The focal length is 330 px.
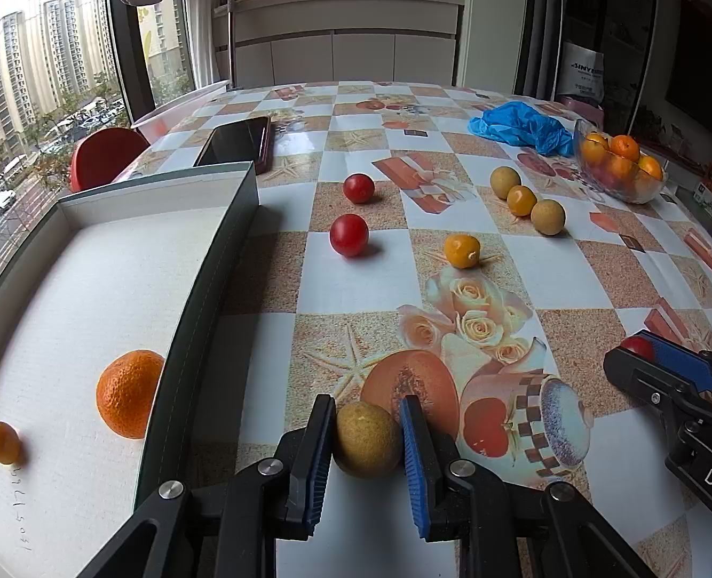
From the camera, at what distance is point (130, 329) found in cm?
15.1

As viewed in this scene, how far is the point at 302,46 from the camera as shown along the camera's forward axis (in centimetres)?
123.5

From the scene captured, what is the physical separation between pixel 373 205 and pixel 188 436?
0.184 metres

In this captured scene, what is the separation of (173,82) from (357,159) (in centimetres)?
158.4

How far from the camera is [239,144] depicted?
309 mm

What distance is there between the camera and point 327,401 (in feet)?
0.359

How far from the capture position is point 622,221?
233 millimetres

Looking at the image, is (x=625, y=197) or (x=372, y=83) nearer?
(x=625, y=197)

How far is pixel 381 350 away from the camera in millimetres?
146

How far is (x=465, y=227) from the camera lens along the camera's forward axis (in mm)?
210

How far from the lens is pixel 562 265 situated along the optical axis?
0.186 m

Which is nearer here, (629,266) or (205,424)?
(205,424)

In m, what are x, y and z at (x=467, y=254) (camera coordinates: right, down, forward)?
(0.060, -0.020, 0.172)

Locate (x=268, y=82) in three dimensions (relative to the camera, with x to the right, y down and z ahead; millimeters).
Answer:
(-432, -1028, 1353)

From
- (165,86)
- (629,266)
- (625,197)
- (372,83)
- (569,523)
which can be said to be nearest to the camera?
(569,523)

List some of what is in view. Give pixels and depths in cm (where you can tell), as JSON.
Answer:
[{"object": "small yellow fruit", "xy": [3, 442]}, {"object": "tan round fruit", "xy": [368, 440], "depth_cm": 9.6}, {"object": "white-lined box", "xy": [98, 288], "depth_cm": 17.3}]

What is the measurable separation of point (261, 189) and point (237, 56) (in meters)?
1.513

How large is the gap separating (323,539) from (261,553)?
2.37 inches
